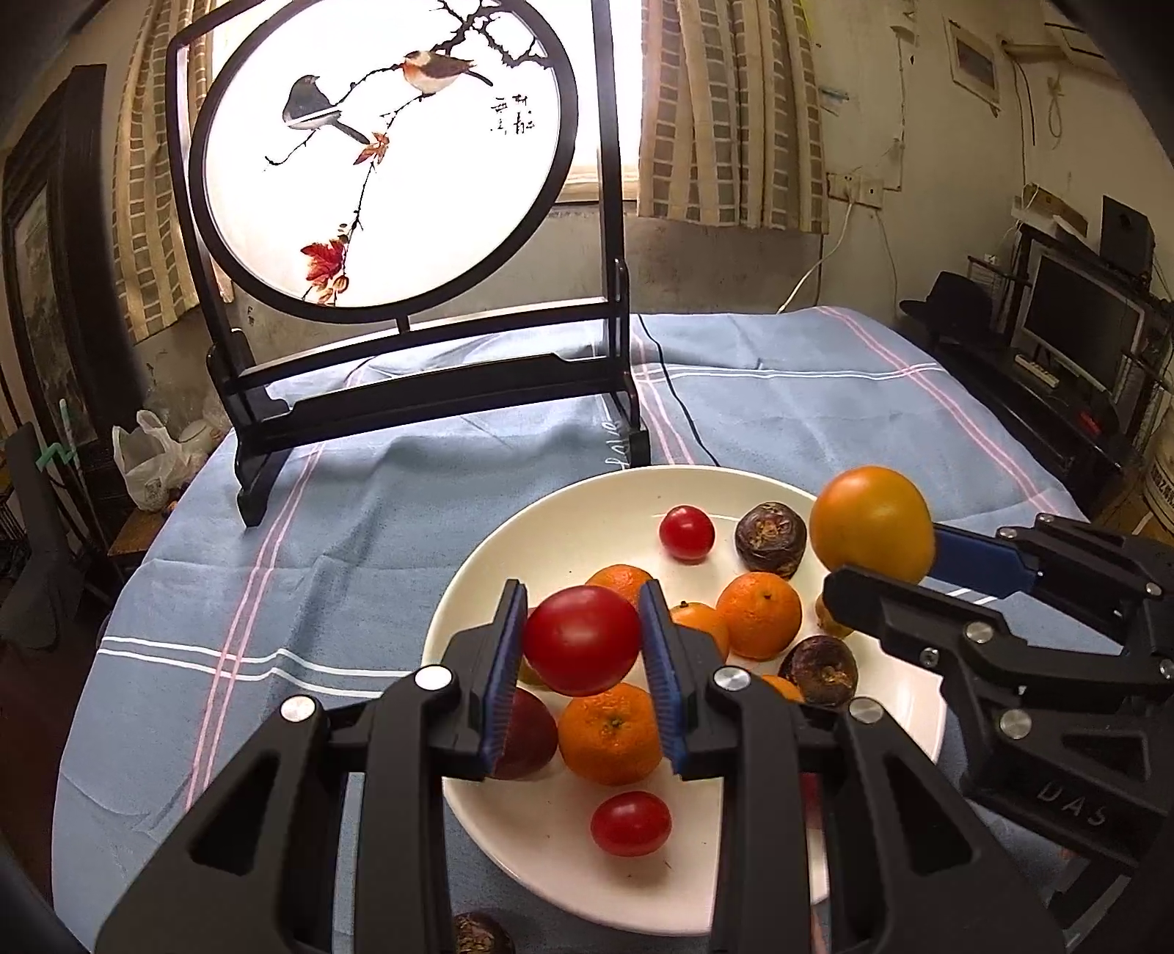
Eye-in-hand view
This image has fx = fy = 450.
Give your best guess for how wide the cherry tomato @ (x=687, y=531) is. [cm]
3.2 cm

Tell me the distance from the viewpoint to the orange @ (x=760, y=607). [cm]
19.2 cm

Is the red tomato @ (x=633, y=823) or is the cherry tomato @ (x=687, y=531) the farther one from the camera?
the cherry tomato

